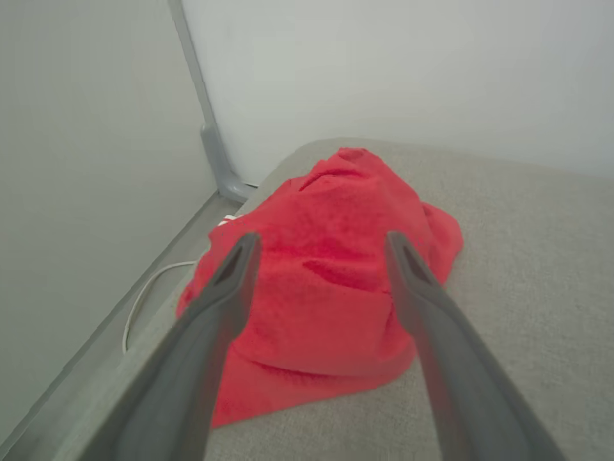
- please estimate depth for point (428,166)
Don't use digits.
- Thirty-seven centimetres
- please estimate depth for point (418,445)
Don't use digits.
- Seventeen centimetres
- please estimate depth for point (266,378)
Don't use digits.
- Eighteen centimetres
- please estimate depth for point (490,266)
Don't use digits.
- Twenty-five centimetres
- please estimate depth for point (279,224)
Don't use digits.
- Nineteen centimetres
